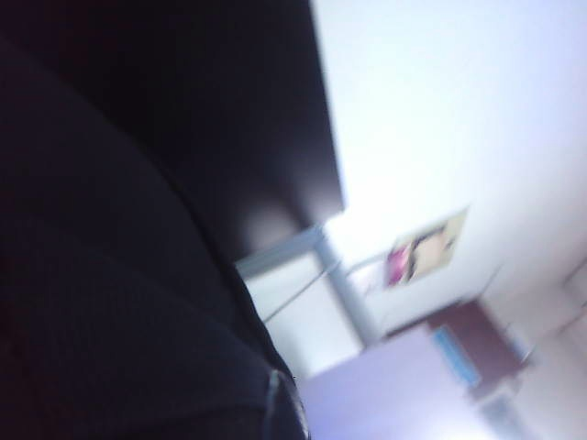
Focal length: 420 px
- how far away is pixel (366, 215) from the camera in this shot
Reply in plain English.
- The camera is 1.04 m from pixel (366, 215).
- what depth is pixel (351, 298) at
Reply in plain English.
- Maybe 0.81 m.
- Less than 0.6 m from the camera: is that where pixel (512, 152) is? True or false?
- False.
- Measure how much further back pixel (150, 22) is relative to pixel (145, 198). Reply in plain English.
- Depth difference is 0.24 m.
